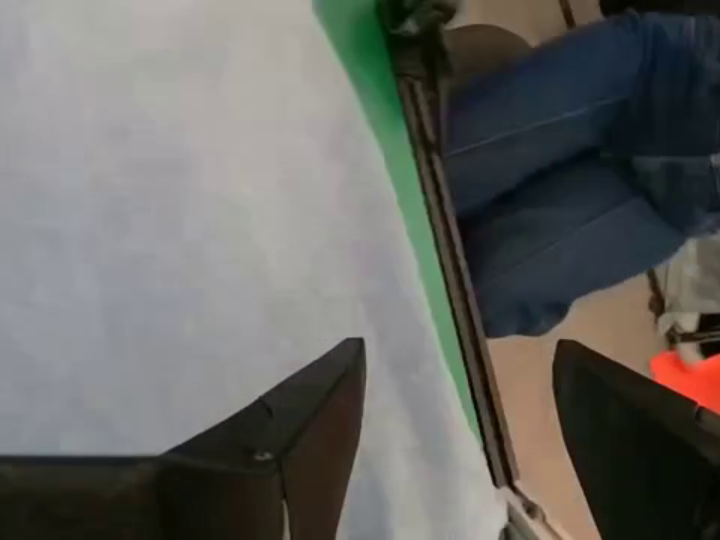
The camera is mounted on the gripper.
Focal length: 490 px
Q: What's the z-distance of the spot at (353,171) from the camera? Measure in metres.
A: It's 0.286 metres away.
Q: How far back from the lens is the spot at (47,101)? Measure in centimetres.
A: 21.4 centimetres, roughly.
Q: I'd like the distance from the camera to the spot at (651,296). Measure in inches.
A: It's about 75.2 inches away.
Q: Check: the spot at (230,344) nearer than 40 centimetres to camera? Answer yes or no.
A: yes
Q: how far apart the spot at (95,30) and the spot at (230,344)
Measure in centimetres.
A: That's roughly 15.8 centimetres.
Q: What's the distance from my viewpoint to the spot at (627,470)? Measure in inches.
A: Approximately 2.6 inches.
